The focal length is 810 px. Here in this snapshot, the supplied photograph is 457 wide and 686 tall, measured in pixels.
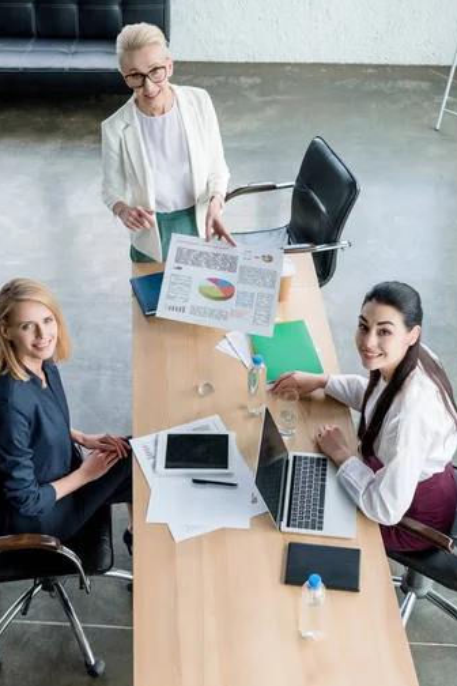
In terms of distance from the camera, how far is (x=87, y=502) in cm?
273

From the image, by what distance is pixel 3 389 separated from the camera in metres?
2.44

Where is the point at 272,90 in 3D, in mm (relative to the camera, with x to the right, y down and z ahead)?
(359, -2048, 6529)

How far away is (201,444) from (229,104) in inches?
172

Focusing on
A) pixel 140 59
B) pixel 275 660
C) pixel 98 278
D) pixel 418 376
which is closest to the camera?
pixel 275 660

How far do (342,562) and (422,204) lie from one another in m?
3.50

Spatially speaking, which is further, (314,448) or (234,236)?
(234,236)

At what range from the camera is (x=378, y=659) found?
2.04 metres

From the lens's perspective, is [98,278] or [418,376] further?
[98,278]

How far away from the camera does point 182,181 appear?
3.30m

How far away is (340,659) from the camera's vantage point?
2.04 m

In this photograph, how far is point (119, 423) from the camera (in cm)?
381

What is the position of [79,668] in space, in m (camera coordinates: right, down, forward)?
(-0.53, 1.16, 2.89)

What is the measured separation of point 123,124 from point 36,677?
6.79 ft

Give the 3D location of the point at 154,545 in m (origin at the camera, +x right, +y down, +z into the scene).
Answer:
(-0.21, 0.57, 2.30)

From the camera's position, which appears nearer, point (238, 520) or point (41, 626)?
point (238, 520)

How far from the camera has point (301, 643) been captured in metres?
2.07

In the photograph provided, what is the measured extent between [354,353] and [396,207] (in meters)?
1.48

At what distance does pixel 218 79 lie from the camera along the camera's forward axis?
21.9ft

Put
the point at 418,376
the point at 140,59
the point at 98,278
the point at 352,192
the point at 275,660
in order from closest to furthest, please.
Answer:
1. the point at 275,660
2. the point at 418,376
3. the point at 140,59
4. the point at 352,192
5. the point at 98,278

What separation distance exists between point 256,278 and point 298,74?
4.32 metres

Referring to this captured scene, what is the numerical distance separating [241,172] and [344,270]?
1.25m

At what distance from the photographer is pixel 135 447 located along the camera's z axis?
2575 millimetres
